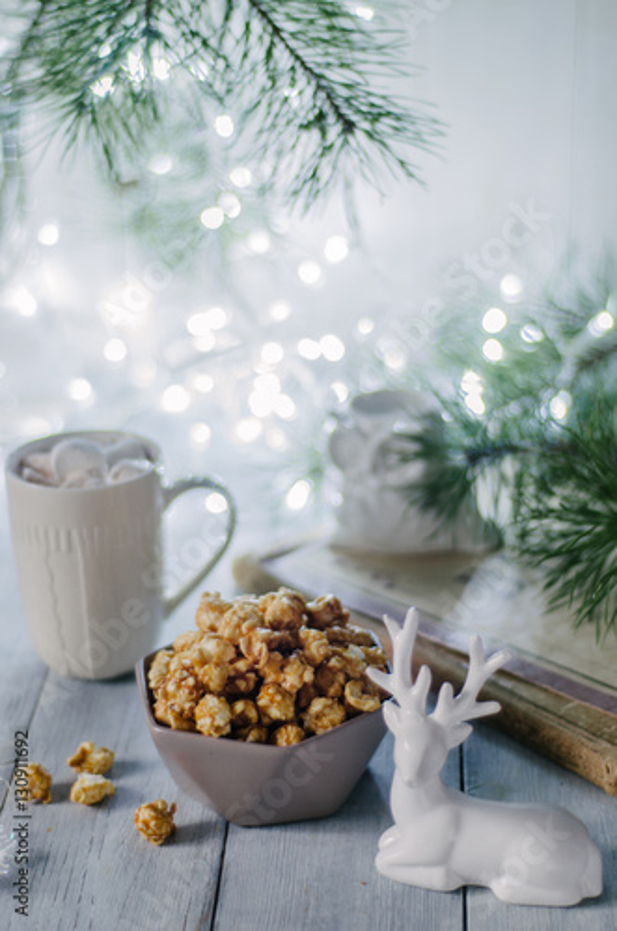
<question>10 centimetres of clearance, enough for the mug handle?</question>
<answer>Yes.</answer>
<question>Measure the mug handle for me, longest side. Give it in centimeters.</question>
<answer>It's about 8 centimetres long.</answer>
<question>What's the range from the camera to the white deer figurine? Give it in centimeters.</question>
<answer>Roughly 70 centimetres from the viewpoint.</answer>
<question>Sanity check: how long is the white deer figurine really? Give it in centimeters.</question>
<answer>About 15 centimetres, I think.</answer>
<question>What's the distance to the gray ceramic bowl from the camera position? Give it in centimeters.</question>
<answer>72 centimetres.</answer>
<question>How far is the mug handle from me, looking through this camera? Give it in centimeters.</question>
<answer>91 centimetres, roughly.</answer>
